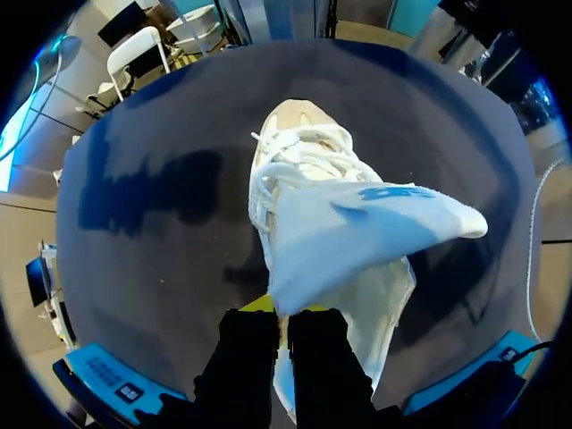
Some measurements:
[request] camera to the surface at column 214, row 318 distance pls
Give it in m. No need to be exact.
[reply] That's 0.20 m.
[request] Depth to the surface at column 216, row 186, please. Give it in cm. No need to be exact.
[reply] I'd estimate 21 cm.
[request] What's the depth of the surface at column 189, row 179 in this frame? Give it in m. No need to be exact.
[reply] Close to 0.22 m.
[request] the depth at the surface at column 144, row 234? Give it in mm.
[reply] It's roughly 223 mm from the lens.
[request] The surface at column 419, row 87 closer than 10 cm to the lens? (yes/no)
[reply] No
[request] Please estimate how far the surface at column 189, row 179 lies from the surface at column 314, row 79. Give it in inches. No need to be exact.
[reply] Just about 9 in.
